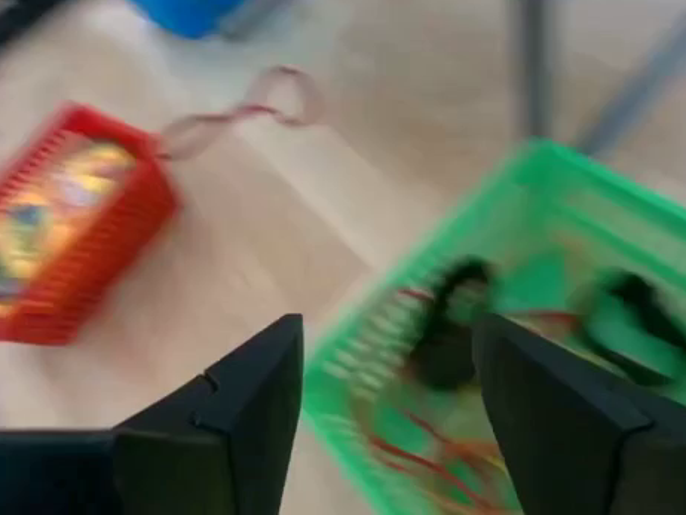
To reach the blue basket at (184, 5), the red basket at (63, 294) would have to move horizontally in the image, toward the right.
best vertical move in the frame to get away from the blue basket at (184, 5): down
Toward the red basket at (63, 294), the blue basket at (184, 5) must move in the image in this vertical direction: down.
